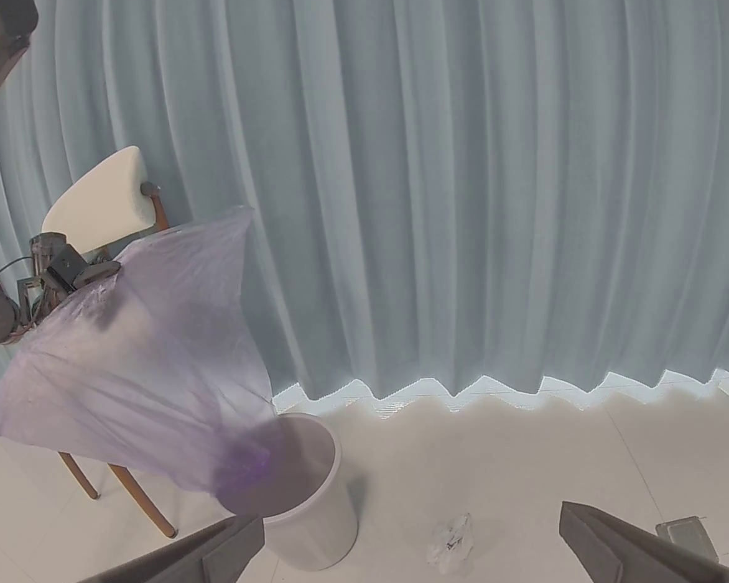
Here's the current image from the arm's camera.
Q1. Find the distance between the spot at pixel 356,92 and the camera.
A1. The spot at pixel 356,92 sits about 64.9 cm away.

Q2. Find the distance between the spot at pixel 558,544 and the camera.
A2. The spot at pixel 558,544 sits about 40.8 cm away.

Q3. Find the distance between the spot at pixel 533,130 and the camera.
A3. The spot at pixel 533,130 sits about 58.1 cm away.

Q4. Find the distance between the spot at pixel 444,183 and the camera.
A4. The spot at pixel 444,183 sits about 66.9 cm away.

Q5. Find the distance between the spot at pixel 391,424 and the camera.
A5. The spot at pixel 391,424 sits about 81.1 cm away.

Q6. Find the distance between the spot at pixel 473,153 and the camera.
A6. The spot at pixel 473,153 sits about 64.9 cm away.

